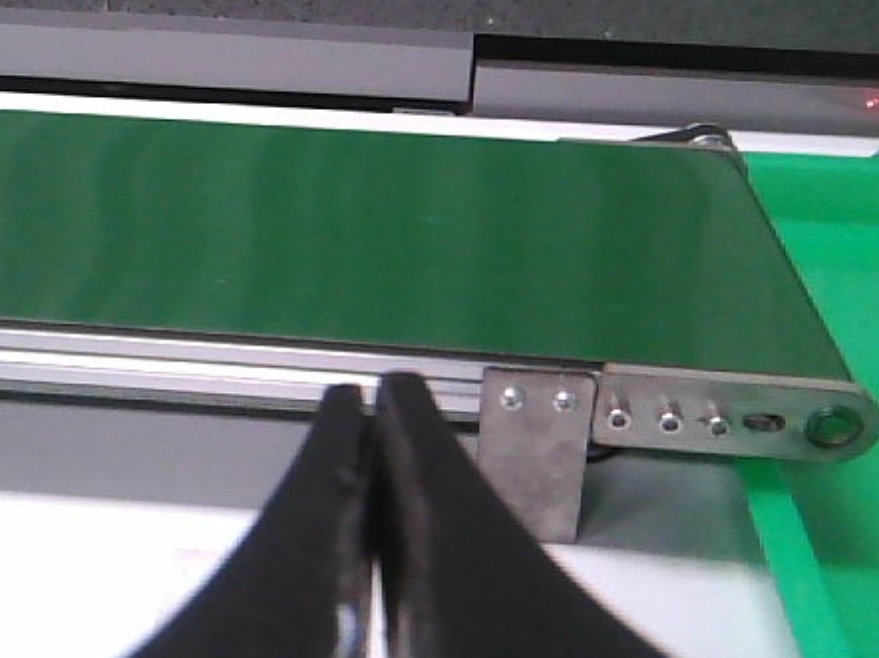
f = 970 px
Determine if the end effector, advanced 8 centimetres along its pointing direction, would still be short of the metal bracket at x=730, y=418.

yes

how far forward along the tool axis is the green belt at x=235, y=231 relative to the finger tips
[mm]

around 224 millimetres

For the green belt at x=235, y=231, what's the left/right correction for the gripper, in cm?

left: 4.9 centimetres

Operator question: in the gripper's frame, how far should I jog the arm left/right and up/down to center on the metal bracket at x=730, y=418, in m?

right: 0.102 metres, then down: 0.090 metres

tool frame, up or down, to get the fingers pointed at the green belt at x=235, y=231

down

